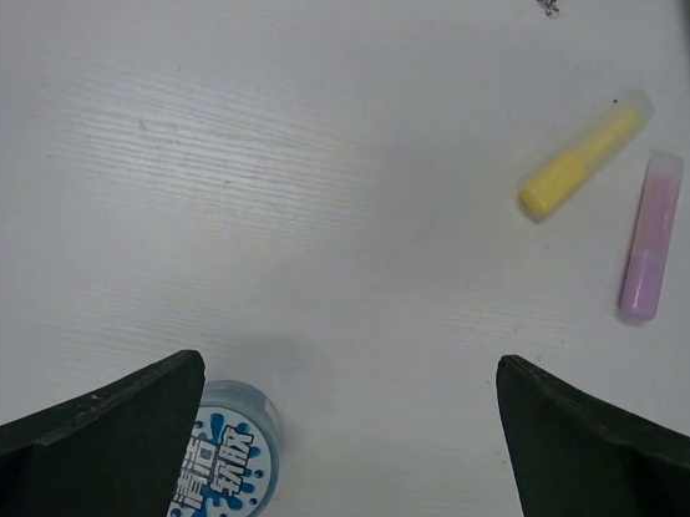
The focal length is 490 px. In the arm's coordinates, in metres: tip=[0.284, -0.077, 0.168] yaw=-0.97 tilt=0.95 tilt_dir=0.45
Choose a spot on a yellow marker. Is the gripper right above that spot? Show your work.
Yellow marker: at (625, 118)
Spot straight below the gripper: (306, 347)
Gap right in the image ≈ 0.216 m
Gap up in the image ≈ 0.155 m
Image right, in the arm's axes = (cos(yaw), sin(yaw)) = (cos(-0.97), sin(-0.97)) = (0.565, -0.825)
Image up, in the arm's axes = (-sin(yaw), cos(yaw)) = (0.825, 0.565)
Move = gap right · image right + gap up · image up = 0.216 · (0.565, -0.825) + 0.155 · (0.825, 0.565) = (0.250, -0.091) m
Goal = tip + move = (0.284, -0.077) + (0.250, -0.091) = (0.534, -0.168) m
Distance to move = √(0.250² + (-0.091)²) = 0.266 m
Lined up (within 0.02 m)? 0.266 ≥ 0.02, so no
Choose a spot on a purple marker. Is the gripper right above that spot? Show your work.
Purple marker: at (664, 173)
Spot straight below the gripper: (306, 347)
Gap right in the image ≈ 0.247 m
Gap up in the image ≈ 0.120 m
Image right, in the arm's axes = (cos(yaw), sin(yaw)) = (cos(-0.97), sin(-0.97)) = (0.565, -0.825)
Image up, in the arm's axes = (-sin(yaw), cos(yaw)) = (0.825, 0.565)
Move = gap right · image right + gap up · image up = 0.247 · (0.565, -0.825) + 0.120 · (0.825, 0.565) = (0.239, -0.136) m
Goal = tip + move = (0.284, -0.077) + (0.239, -0.136) = (0.523, -0.213) m
Distance to move = √(0.239² + (-0.136)²) = 0.275 m
Lined up (within 0.02 m)? 0.275 ≥ 0.02, so no
